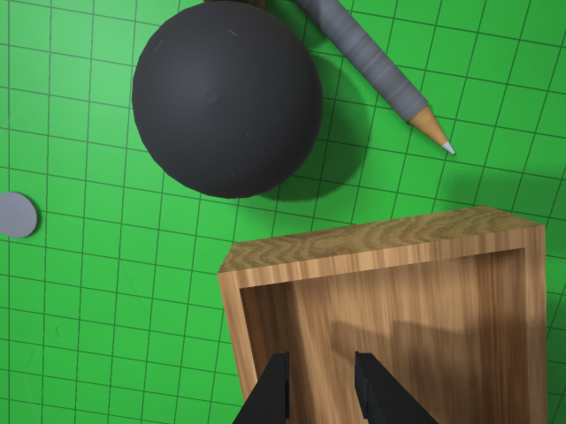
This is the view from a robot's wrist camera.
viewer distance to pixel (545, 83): 0.132 m
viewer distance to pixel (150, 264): 0.150 m
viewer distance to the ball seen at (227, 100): 0.082 m
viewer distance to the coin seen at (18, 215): 0.145 m
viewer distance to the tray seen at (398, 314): 0.150 m
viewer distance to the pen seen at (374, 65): 0.122 m
